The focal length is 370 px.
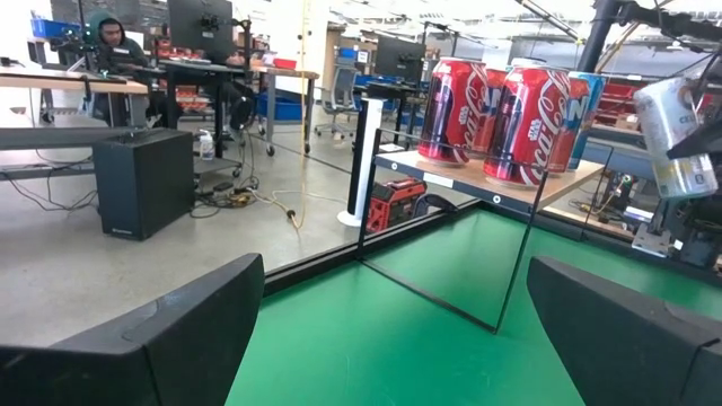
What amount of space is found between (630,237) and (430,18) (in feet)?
12.84

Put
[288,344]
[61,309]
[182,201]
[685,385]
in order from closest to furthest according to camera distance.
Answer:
1. [685,385]
2. [288,344]
3. [61,309]
4. [182,201]

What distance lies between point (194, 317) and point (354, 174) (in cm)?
253.8

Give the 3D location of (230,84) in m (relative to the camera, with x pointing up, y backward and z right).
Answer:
(0.954, -2.820, -1.035)

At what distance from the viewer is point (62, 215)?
211.1 cm

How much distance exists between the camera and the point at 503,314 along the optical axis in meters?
0.38

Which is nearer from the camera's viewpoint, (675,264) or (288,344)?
(288,344)

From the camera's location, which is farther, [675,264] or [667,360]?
[675,264]

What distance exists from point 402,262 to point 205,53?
270.7cm

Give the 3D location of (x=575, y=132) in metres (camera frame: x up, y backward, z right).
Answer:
(0.080, -0.391, 0.228)

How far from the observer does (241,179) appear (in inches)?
123.02

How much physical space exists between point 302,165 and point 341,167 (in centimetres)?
39.0

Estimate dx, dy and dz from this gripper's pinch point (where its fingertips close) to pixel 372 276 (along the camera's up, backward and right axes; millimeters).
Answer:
(-66, -337, 0)

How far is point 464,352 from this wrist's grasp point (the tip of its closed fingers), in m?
0.28

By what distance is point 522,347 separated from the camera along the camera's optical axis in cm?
35.9

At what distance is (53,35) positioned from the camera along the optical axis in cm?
264.5

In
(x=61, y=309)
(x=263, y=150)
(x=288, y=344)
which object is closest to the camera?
(x=288, y=344)

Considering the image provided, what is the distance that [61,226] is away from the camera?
78.77 inches

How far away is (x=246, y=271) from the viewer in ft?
0.31

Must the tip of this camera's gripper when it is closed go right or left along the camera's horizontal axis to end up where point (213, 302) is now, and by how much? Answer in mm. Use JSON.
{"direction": "left", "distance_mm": 42}

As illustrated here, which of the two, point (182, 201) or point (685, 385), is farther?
point (182, 201)

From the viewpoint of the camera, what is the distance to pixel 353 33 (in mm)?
4205

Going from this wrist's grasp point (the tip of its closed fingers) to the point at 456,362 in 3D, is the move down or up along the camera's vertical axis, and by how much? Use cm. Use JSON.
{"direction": "down", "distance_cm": 12.2}

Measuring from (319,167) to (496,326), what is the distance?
346.7 centimetres

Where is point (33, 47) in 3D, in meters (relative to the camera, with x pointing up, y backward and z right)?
(1.184, -2.695, -2.463)

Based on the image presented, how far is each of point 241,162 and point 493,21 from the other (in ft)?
9.82

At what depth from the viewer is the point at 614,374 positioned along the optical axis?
7.6 centimetres
